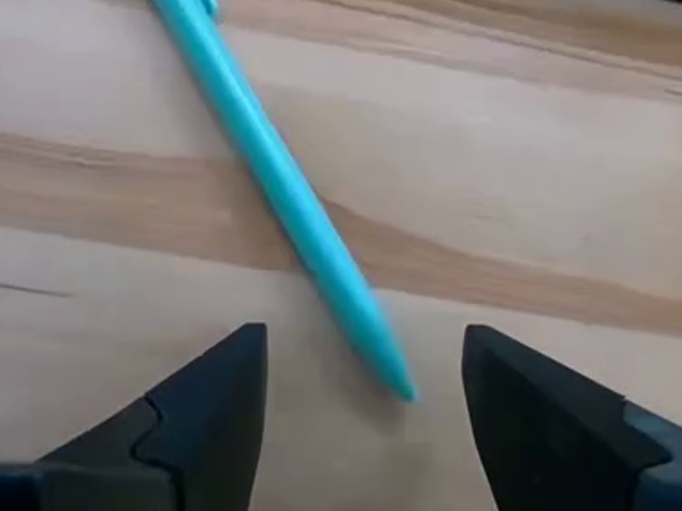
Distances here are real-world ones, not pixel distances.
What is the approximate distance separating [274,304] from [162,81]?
0.191 ft

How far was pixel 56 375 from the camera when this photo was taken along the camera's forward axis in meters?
0.111

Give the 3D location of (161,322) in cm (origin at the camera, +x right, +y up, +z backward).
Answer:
(-3.7, -1.4, -11.8)

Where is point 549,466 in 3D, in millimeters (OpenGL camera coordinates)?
(27, -27, -75)

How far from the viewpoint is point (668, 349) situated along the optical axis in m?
0.138

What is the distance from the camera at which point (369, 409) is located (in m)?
0.121

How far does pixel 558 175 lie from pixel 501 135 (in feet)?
0.057

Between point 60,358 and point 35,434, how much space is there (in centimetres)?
1.5

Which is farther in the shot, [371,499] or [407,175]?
[407,175]

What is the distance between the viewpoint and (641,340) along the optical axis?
0.137m

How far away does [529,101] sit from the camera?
15.0cm

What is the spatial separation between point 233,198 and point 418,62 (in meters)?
0.060

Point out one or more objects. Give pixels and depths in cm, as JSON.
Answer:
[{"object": "teal pencil", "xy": [265, 150], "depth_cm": 12.5}]

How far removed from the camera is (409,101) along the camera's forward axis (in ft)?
0.471

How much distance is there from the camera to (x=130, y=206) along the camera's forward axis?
123mm

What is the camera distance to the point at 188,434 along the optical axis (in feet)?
0.209

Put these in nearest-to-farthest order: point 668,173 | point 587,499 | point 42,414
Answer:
point 587,499
point 42,414
point 668,173

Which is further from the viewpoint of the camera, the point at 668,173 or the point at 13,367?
the point at 668,173
